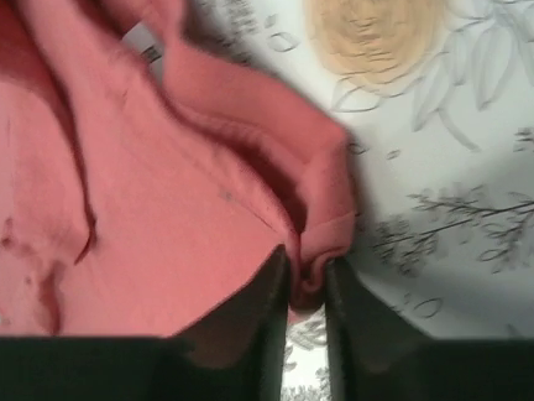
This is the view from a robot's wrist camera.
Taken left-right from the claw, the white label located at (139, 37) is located 5.9 cm to the left.
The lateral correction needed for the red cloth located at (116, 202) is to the left.
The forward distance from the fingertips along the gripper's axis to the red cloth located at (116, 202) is 5.8 cm.
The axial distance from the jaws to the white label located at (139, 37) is 6.9 cm.
